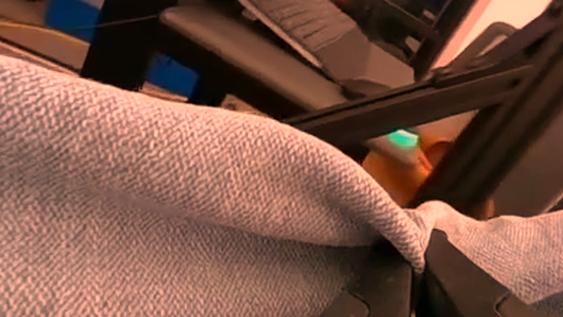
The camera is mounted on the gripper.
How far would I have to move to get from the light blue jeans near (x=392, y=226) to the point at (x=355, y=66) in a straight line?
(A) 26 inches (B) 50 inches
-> (A) 26 inches
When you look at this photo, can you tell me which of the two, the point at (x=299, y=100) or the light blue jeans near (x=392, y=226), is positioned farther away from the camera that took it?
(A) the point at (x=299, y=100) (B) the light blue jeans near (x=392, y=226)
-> (A) the point at (x=299, y=100)
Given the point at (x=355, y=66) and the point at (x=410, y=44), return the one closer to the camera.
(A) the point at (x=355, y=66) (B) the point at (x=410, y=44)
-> (A) the point at (x=355, y=66)
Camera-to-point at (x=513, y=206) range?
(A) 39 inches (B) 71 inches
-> (A) 39 inches
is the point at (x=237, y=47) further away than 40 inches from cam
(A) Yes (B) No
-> (B) No
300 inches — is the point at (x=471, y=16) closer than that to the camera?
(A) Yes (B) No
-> (A) Yes
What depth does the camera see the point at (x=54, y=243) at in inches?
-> 4 inches
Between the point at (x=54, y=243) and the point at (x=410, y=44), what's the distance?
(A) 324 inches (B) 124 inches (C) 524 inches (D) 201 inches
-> (B) 124 inches
